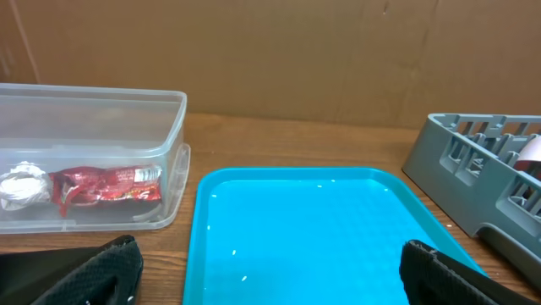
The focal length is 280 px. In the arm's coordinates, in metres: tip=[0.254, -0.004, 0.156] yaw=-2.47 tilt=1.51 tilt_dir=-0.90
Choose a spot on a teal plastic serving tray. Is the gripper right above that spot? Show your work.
Teal plastic serving tray: pixel (303, 231)
Where the gripper would land: below the picture
Offset right in the picture ≈ 0.056 m
Offset up in the picture ≈ 0.173 m
Picture right, in the arm's axes = (cos(yaw), sin(yaw)) = (cos(-2.47), sin(-2.47)) = (-0.783, -0.622)
Picture up, in the arm's axes = (-sin(yaw), cos(yaw)) = (0.622, -0.783)
Move = offset right · picture right + offset up · picture up = 0.056 · (-0.783, -0.622) + 0.173 · (0.622, -0.783) = (0.064, -0.170) m
Goal = tip + move = (0.254, -0.004) + (0.064, -0.170) = (0.318, -0.174) m
Distance to move = √(0.064² + (-0.170)²) = 0.182 m
Lined up (within 0.02 m)? 0.182 ≥ 0.02, so no
